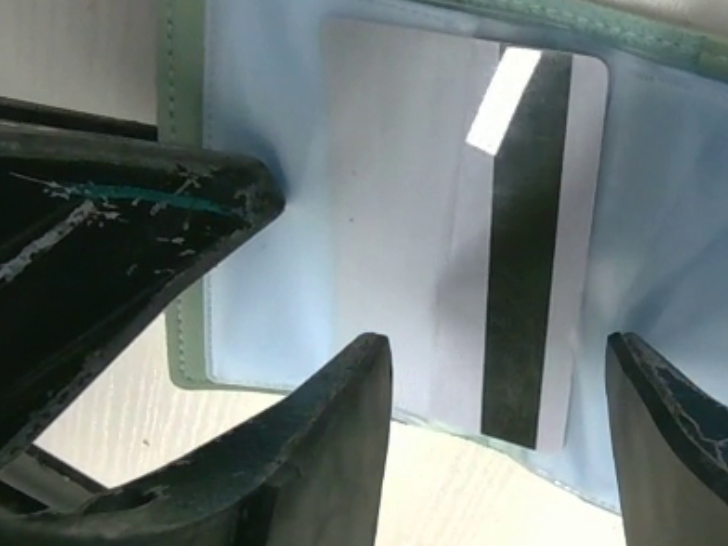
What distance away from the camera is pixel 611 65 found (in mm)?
130

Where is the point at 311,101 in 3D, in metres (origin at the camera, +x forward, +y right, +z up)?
(0.160, -0.010, 0.033)

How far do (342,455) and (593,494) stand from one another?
9.7 cm

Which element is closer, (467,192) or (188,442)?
(467,192)

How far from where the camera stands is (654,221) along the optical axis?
139mm

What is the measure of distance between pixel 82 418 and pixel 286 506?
0.201 m

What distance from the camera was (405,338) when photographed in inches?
6.86

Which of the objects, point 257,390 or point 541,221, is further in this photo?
point 257,390

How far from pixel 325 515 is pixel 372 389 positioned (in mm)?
33

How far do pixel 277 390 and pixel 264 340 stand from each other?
15 millimetres

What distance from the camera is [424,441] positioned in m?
0.200

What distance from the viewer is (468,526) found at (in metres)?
0.208

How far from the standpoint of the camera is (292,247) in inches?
6.97

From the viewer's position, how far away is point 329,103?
0.158m

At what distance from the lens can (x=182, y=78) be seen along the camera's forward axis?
168 mm

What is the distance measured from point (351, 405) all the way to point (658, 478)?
4.1 cm

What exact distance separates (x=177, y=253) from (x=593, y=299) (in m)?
0.079

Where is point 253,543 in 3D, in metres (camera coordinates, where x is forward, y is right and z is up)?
(0.070, -0.009, -0.023)

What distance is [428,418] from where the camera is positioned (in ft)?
0.599

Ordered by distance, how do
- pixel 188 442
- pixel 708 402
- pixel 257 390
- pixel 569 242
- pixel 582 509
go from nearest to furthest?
1. pixel 708 402
2. pixel 569 242
3. pixel 582 509
4. pixel 257 390
5. pixel 188 442

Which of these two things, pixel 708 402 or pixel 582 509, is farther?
pixel 582 509

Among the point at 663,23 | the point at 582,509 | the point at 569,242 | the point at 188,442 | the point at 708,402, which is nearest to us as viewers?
the point at 708,402

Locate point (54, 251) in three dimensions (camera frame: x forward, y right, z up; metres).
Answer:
(0.145, -0.050, 0.004)
